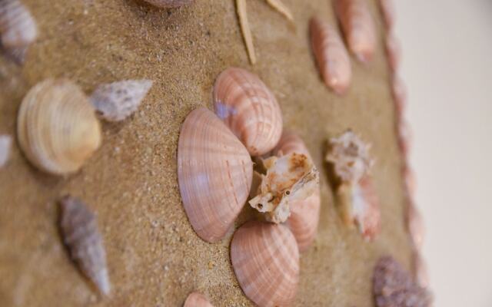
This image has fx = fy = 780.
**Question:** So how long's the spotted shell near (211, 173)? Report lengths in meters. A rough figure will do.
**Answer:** 0.03

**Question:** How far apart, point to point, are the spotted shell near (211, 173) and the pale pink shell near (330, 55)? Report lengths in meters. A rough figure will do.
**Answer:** 0.09

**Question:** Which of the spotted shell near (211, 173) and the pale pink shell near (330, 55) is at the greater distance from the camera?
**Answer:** pale pink shell

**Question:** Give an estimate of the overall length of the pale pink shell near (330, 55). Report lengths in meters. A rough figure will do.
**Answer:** 0.03

